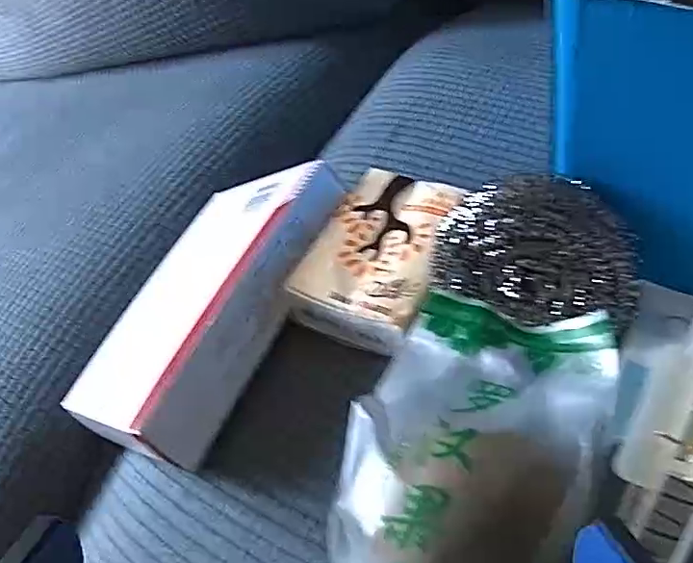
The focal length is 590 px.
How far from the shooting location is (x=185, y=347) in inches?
8.09

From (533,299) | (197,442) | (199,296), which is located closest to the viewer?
(533,299)

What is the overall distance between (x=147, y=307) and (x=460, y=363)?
0.492ft

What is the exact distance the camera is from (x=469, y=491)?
0.131m

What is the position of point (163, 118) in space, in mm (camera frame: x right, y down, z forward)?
(-121, -111, 373)

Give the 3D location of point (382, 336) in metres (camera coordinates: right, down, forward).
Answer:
(0.013, 0.019, 0.206)

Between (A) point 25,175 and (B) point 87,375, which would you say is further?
(A) point 25,175

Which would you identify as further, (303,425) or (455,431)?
(303,425)

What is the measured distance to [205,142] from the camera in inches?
13.31

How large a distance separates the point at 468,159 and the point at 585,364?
154mm

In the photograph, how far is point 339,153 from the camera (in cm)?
32.0

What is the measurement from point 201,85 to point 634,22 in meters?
0.325

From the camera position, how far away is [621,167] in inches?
6.39

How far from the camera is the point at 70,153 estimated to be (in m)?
0.381

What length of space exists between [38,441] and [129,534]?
74 mm

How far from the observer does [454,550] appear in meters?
0.127

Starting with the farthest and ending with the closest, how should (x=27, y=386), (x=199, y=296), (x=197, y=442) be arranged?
(x=27, y=386), (x=199, y=296), (x=197, y=442)

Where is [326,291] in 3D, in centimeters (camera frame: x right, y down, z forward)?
(-0.7, 0.3, 21.6)

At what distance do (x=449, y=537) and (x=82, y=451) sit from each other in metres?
0.186

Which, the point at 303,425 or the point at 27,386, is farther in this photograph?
the point at 27,386

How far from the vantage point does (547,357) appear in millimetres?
158

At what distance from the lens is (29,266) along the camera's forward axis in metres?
0.303

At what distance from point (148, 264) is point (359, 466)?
190 millimetres
